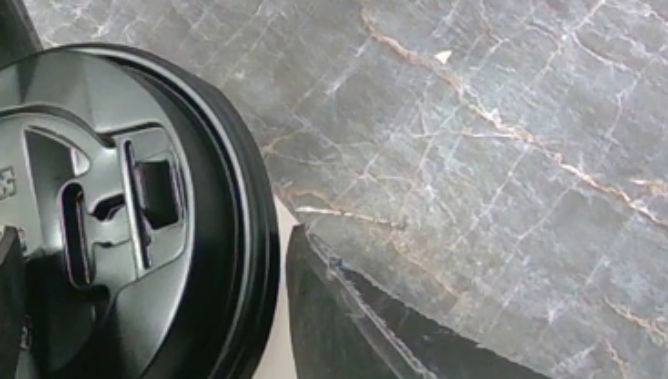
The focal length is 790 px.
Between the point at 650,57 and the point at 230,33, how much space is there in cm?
13.4

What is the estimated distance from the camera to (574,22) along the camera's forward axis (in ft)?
0.83

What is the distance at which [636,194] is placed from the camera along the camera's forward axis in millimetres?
234

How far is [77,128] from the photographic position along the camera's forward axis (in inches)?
5.76

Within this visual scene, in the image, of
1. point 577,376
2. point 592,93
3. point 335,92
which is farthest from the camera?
point 335,92

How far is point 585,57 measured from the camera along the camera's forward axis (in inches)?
9.78

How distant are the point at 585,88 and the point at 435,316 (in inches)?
3.09

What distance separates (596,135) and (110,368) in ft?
0.53

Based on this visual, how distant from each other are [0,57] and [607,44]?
0.565 ft

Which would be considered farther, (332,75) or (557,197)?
(332,75)

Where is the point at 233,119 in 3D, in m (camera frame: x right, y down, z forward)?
(-0.020, -0.014, 0.152)

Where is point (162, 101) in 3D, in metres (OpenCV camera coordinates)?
(-0.032, -0.017, 0.145)

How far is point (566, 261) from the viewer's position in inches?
9.19

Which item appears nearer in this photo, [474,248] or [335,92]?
[474,248]

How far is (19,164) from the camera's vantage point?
0.15 meters

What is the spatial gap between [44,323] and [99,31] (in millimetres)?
195

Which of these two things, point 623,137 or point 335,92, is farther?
point 335,92

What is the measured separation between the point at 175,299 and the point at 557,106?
5.96 inches

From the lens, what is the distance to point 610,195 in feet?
0.77

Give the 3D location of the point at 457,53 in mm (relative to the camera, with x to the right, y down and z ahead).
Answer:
(37, -43, 260)

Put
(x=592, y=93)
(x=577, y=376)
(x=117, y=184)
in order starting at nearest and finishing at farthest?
(x=117, y=184) → (x=577, y=376) → (x=592, y=93)

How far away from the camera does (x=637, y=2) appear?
24.9cm

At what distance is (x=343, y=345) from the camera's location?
0.11 m
